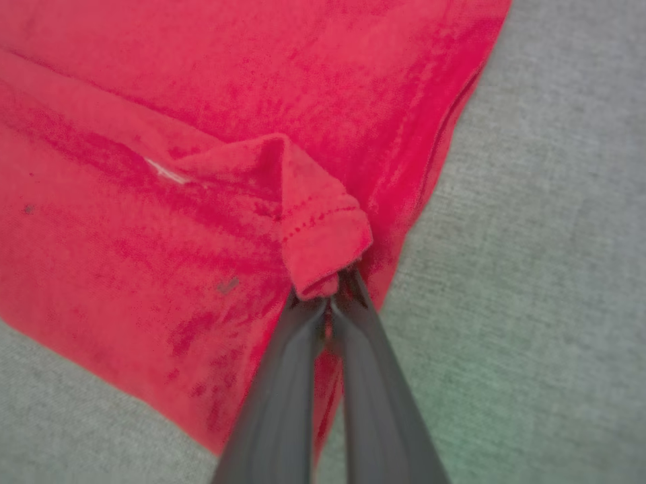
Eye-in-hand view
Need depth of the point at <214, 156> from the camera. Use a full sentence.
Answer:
The point at <214, 156> appears at a camera distance of 9.8cm.
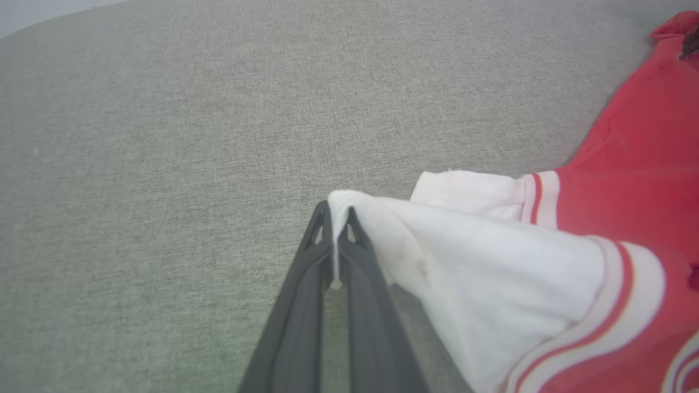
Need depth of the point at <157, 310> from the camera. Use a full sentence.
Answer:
The point at <157, 310> appears at a camera distance of 11.6cm.
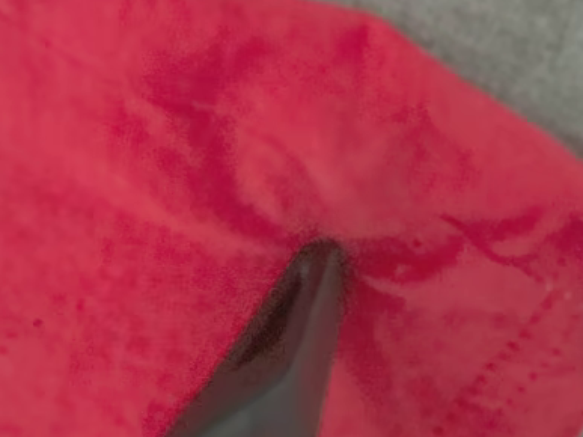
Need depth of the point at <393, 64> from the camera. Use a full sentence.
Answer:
The point at <393, 64> appears at a camera distance of 8.2cm.
